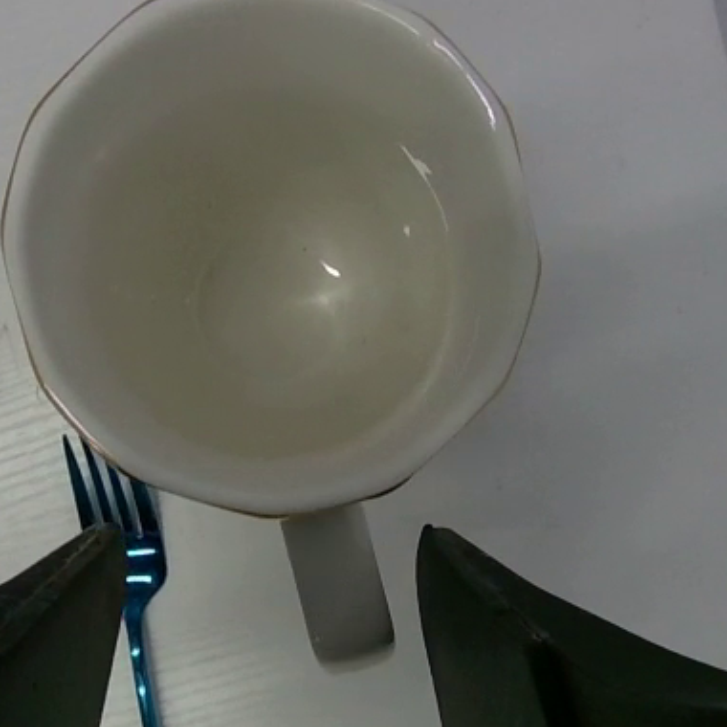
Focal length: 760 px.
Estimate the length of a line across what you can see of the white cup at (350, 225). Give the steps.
True span ≈ 8.5 cm
Edges: (124, 469), (484, 83)
Apparent span = sqrt((484 - 124)^2 + (469 - 83)^2) = 528 px
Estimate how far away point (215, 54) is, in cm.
12.4
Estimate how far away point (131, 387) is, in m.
0.129
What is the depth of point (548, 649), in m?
0.082
